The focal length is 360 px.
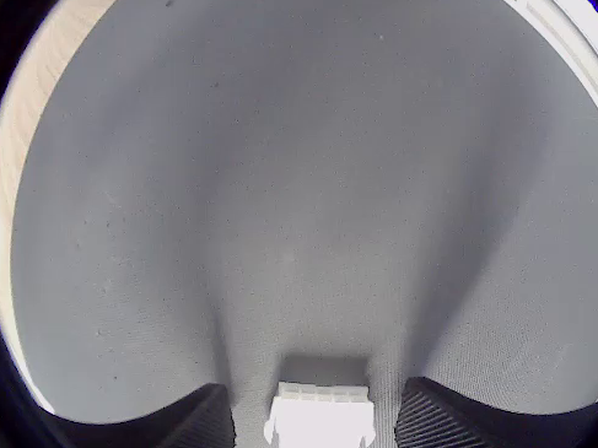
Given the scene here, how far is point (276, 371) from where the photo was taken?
0.275 feet

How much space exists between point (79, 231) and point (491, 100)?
0.431ft

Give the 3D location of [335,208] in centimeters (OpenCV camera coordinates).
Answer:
(0.9, -0.4, 8.2)

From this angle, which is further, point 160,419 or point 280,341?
point 280,341

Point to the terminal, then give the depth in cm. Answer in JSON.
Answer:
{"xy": [321, 420], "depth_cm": 7.4}

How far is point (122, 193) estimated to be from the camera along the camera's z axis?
3.27 inches

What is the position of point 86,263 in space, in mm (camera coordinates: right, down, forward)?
(-68, 13, 84)

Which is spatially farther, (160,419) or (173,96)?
(173,96)

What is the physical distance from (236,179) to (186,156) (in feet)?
0.050

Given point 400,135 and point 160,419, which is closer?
point 160,419

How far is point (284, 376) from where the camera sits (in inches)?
3.30

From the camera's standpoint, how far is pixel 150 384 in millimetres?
86

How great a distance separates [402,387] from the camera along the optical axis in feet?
0.273

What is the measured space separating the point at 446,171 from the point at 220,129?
5.7 centimetres

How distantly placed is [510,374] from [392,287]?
0.059 m

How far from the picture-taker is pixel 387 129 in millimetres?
80

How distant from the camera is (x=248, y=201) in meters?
0.082

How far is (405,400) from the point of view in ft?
0.265
